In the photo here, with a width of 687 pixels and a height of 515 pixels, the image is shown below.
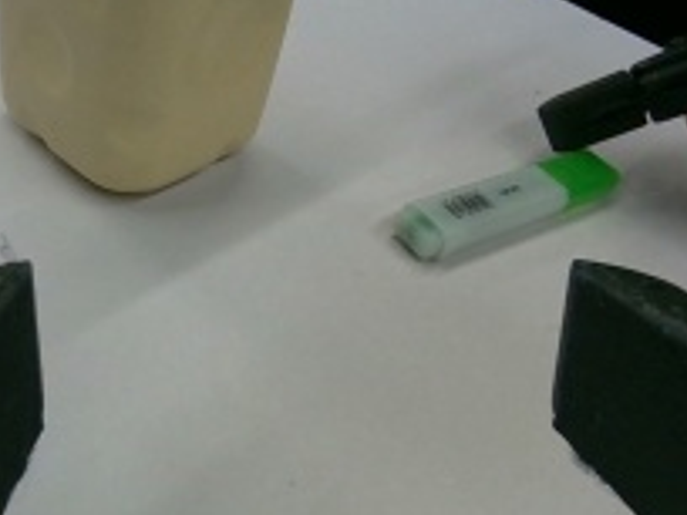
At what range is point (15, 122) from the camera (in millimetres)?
269

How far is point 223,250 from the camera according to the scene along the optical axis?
0.848 feet

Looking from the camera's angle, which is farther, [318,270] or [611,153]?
[611,153]

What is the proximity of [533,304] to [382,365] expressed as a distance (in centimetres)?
7.6

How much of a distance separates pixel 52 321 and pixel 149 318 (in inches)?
1.18

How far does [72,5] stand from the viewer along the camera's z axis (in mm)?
214

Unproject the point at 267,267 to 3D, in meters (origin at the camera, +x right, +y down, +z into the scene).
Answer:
(-0.028, 0.003, 0.259)

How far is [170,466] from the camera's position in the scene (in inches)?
7.54

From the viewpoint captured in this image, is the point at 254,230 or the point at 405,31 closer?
the point at 254,230

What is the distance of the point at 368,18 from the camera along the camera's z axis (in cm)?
44.2

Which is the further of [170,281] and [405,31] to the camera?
[405,31]

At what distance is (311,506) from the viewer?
0.197 meters

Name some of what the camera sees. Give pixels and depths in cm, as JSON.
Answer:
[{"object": "highlighter", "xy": [506, 203], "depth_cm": 30.7}, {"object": "cup", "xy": [146, 8], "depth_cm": 20.6}]

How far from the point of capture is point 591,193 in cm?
33.9

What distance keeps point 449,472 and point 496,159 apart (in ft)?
0.601

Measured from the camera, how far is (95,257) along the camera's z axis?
238 millimetres

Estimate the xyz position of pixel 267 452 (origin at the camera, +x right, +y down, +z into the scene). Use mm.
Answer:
(-22, 55, 205)

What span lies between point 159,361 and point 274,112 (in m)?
0.157
